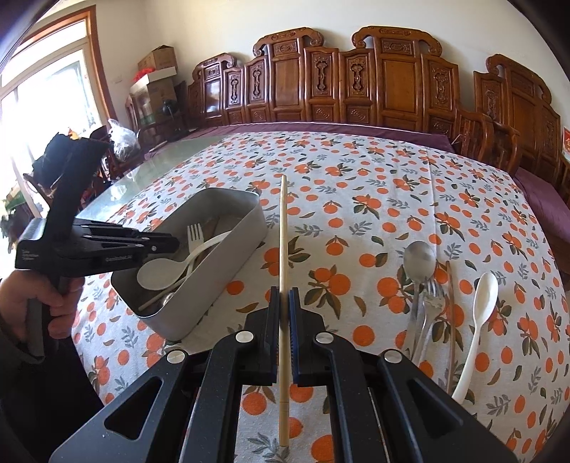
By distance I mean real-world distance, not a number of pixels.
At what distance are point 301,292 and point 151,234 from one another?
6.85 inches

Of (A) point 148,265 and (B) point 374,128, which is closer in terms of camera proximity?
(A) point 148,265

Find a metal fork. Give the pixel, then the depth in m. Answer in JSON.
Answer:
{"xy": [432, 296], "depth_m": 0.184}

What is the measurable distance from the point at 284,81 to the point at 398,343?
150.9 cm

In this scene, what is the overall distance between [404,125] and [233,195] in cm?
111.5

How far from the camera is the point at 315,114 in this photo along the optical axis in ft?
3.879

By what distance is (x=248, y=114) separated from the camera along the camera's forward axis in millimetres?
1411

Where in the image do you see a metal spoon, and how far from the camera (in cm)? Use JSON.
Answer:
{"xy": [420, 256], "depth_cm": 21.5}

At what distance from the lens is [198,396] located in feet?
0.159

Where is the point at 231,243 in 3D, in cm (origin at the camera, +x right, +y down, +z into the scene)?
(-5.7, 0.3, 23.6)

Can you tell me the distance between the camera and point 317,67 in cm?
101.5

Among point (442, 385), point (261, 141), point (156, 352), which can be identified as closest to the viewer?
point (442, 385)

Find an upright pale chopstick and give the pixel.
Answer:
[283,231]

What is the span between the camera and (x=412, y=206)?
303 mm

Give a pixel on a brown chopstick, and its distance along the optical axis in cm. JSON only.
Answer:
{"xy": [451, 313], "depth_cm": 17.0}

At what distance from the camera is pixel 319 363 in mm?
69

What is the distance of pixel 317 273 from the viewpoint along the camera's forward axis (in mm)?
241

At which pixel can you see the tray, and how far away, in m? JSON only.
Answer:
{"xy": [228, 264], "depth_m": 0.240}

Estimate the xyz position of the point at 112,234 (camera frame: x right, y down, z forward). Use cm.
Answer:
(-18.6, -0.6, 18.5)

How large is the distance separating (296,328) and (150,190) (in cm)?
59.8

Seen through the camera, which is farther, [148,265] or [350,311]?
[148,265]

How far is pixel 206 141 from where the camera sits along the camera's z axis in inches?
30.98
